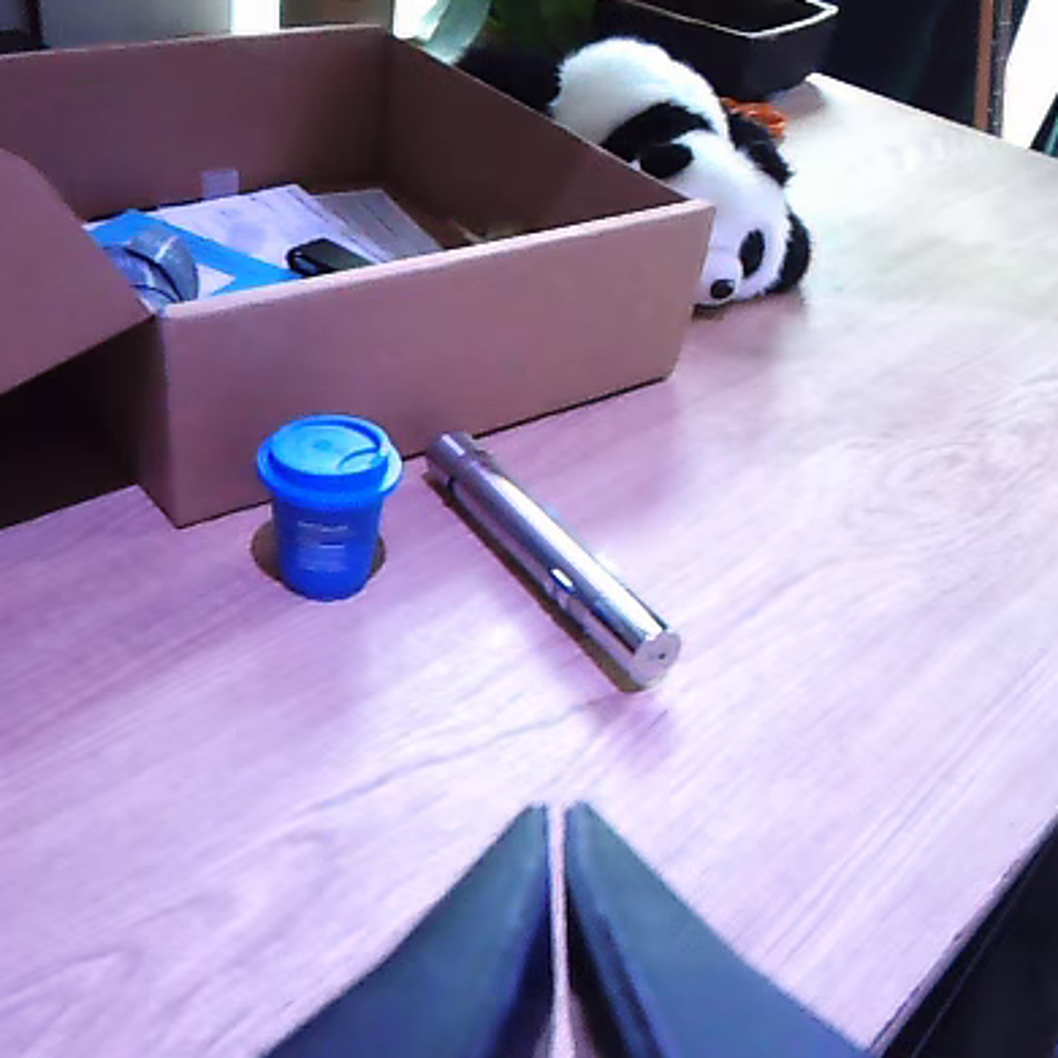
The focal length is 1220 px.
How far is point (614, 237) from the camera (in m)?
0.393
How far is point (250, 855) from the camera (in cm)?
26.5
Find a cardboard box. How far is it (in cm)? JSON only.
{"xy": [500, 332], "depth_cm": 38.7}
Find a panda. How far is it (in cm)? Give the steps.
Location: (619, 93)
Endpoints: (570, 57), (798, 282)
Size in the image = sqrt((798 - 570)^2 + (282 - 57)^2) = 320 px
Real size: about 14.4 cm
Distance from the camera = focal length * real size / size in the image = 1220 * 14.4 / 320 = 54.9 cm
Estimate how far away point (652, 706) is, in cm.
32.0
